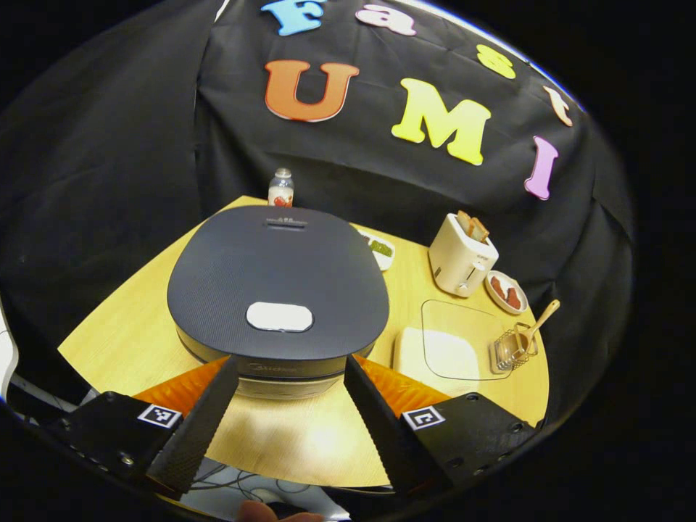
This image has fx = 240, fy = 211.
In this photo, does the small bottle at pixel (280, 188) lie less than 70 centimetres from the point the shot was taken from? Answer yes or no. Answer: yes
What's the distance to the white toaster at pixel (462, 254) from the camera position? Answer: 49.8 centimetres
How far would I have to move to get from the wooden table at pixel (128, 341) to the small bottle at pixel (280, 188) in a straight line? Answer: 47.0 centimetres
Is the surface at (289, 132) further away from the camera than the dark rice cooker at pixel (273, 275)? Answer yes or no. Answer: yes
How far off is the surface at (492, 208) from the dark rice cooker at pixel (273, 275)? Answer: 85.8 centimetres
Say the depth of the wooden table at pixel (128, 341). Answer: 22.2 centimetres
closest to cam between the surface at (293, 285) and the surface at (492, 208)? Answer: the surface at (293, 285)
